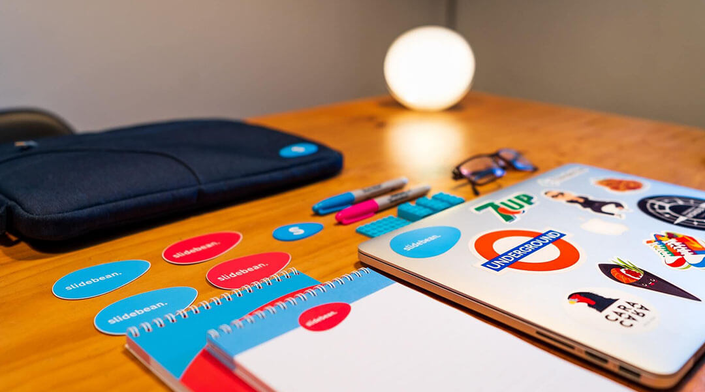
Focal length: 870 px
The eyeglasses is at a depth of 1170 millimeters.
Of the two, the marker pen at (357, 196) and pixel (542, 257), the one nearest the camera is pixel (542, 257).
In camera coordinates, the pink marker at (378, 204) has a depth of 1046 millimeters.
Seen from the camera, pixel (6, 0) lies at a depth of 1686 millimeters.
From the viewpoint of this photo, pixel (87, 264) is 927 millimeters away.
